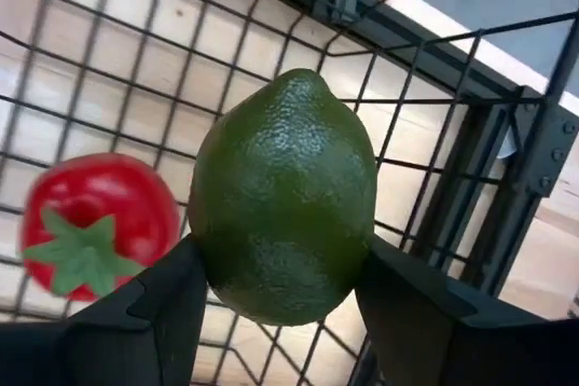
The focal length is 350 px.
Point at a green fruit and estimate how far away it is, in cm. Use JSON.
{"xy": [284, 194], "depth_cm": 8.0}
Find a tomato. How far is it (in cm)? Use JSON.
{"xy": [101, 222], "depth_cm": 13.3}
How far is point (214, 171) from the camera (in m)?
0.084
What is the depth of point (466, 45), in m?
0.231
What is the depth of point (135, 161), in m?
0.161
